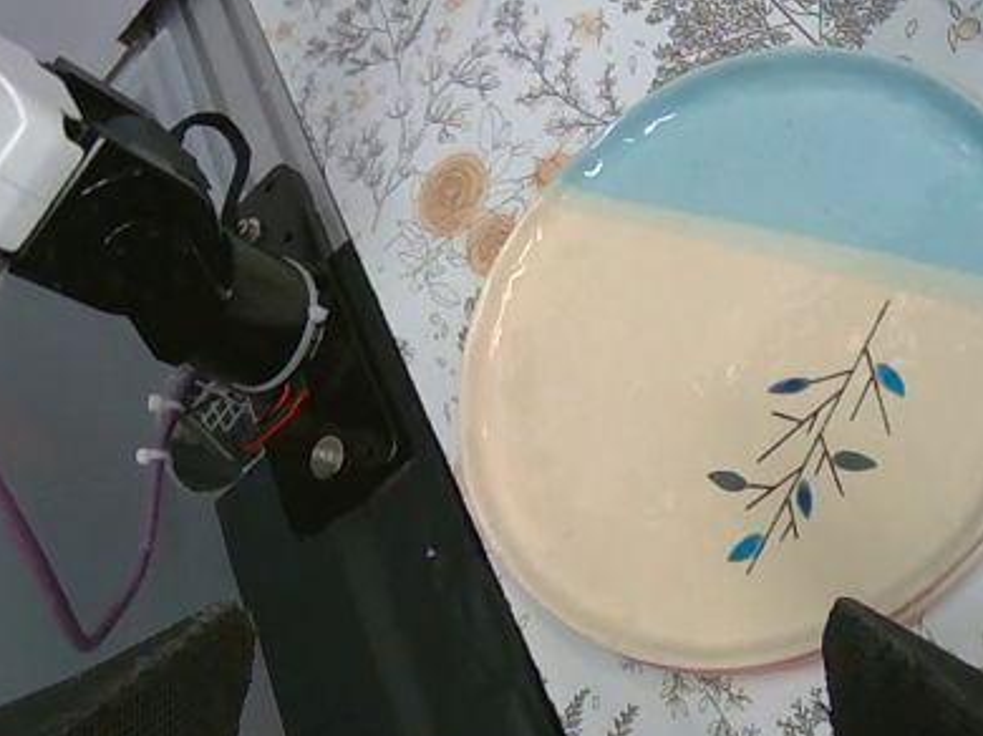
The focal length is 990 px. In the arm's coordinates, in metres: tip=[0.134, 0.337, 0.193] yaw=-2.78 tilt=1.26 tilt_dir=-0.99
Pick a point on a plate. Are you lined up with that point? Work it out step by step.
Plate: pixel (775, 328)
Going straight down, the gripper lands at: (875, 717)
Gap right in the image ≈ -0.013 m
Gap up in the image ≈ 0.120 m
Image right, in the arm's axes = (cos(yaw), sin(yaw)) = (cos(-2.78), sin(-2.78)) = (-0.935, -0.354)
Image up, in the arm's axes = (-sin(yaw), cos(yaw)) = (0.354, -0.935)
Move = gap right · image right + gap up · image up = -0.013 · (-0.935, -0.354) + 0.120 · (0.354, -0.935) = (0.055, -0.108) m
Goal = tip + move = (0.134, 0.337) + (0.055, -0.108) = (0.189, 0.229) m
Length of the move = √(0.055² + (-0.108)²) = 0.121 m
Lined up (within 0.02 m)? 0.121 ≥ 0.02, so no
